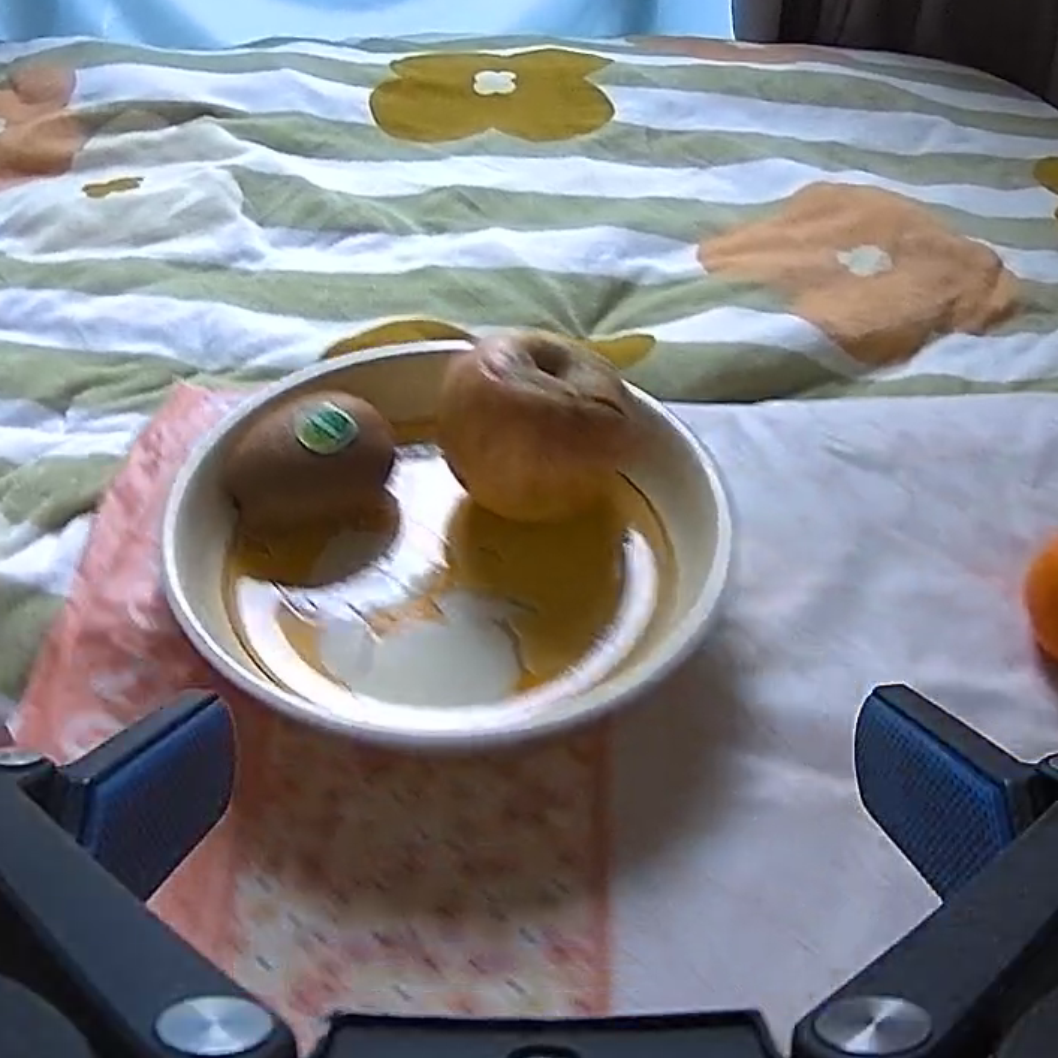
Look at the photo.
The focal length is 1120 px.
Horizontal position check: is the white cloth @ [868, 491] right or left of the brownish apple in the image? right
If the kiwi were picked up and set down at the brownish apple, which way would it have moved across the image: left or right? right
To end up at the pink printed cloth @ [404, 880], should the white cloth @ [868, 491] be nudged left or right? left
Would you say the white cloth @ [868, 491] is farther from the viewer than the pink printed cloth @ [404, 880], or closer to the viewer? farther
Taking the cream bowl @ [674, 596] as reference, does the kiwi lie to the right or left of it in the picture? left
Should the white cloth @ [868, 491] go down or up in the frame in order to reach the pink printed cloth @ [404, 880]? down
